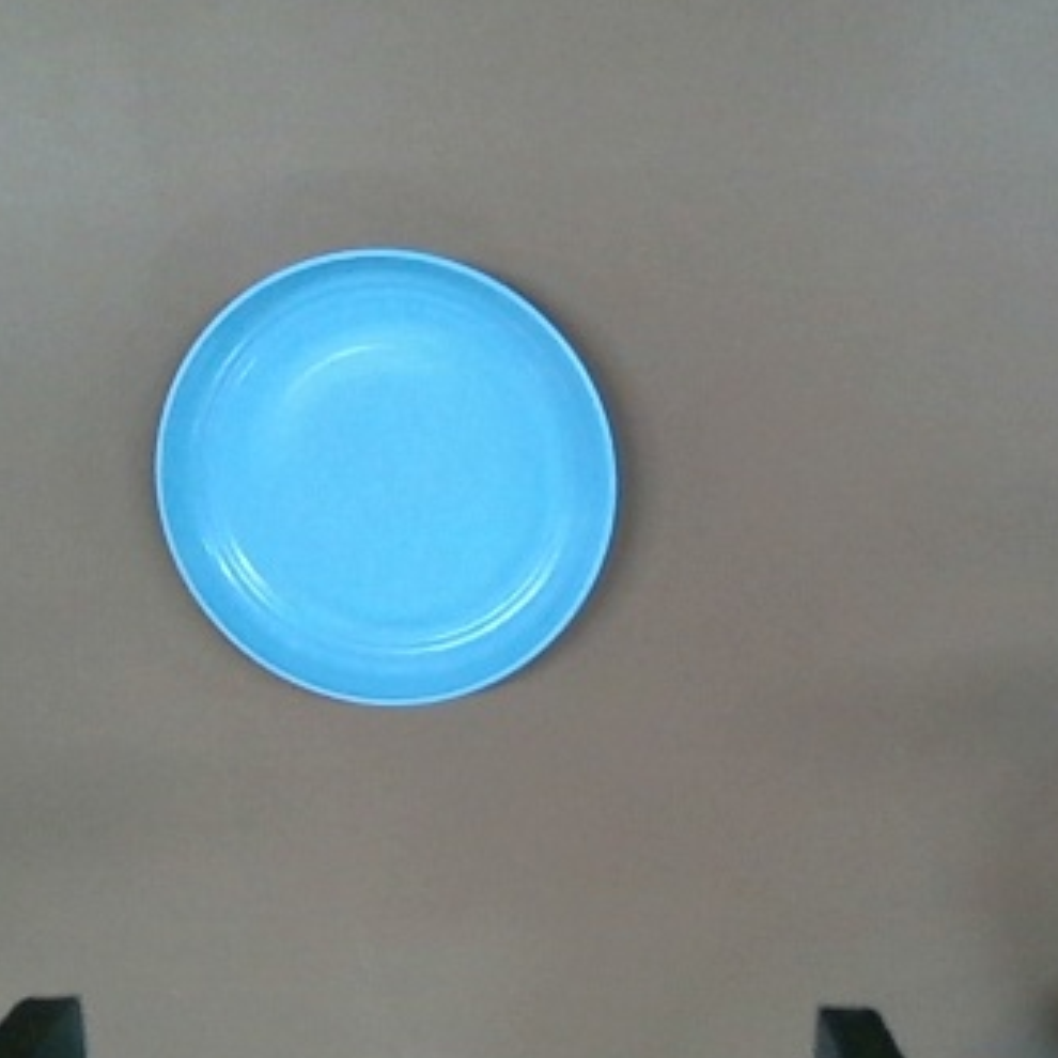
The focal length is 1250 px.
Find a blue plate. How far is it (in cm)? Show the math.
Position in the image: (389, 482)
Opposite edges: (158, 477), (617, 477)
Span in pixels = 617 - 158 = 459 px
True span ≈ 20.1 cm
Depth = focal length · true span / span in pixels = 1250 · 20.1 / 459 = 54.7 cm
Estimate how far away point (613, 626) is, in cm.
57.7
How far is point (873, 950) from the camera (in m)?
0.617
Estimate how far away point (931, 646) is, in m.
0.576
